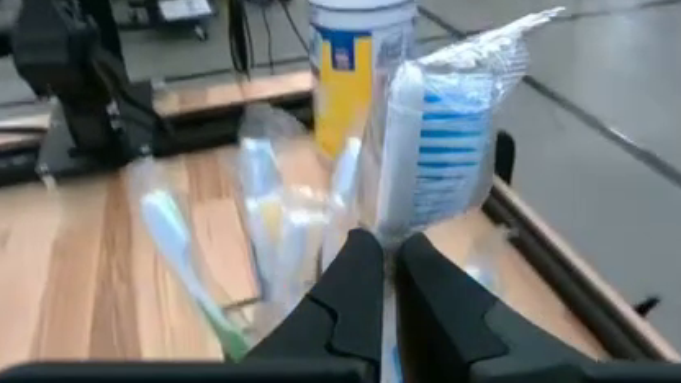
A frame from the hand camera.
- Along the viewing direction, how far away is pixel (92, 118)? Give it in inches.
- I'd estimate 22.6in.
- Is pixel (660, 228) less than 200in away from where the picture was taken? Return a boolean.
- true
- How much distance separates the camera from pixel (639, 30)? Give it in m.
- 3.267m.
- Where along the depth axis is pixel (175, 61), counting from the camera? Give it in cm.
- 304.5cm, roughly.
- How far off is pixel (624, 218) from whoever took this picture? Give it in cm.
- 185.8cm or so.
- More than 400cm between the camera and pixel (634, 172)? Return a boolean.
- false
